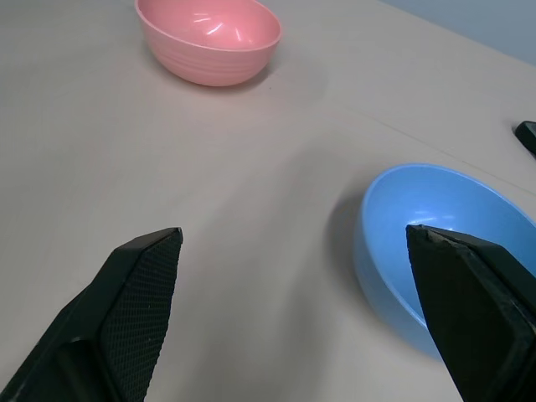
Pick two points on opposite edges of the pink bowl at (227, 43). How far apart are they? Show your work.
True span ≈ 11.3 cm
Edge pixels: (148, 43), (277, 43)
Span in the image = 277 - 148 = 129 px
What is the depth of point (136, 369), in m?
0.069
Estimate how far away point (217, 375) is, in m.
0.162
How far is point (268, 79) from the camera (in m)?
0.348
